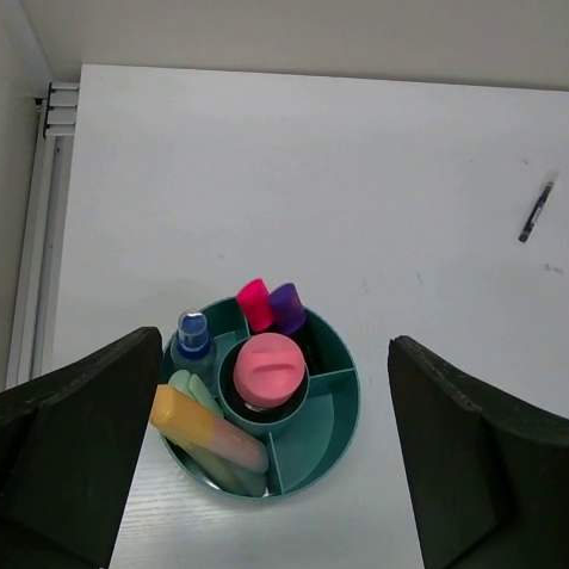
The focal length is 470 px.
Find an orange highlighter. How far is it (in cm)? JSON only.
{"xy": [178, 416], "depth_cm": 24.9}
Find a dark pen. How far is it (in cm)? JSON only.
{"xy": [549, 185], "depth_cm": 61.1}
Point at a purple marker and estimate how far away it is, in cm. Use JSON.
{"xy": [286, 307], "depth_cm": 34.4}
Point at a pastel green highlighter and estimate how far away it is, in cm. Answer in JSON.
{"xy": [239, 482], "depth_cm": 31.9}
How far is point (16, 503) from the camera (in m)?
0.074
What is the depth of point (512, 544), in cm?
6.9
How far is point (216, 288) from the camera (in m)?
0.468
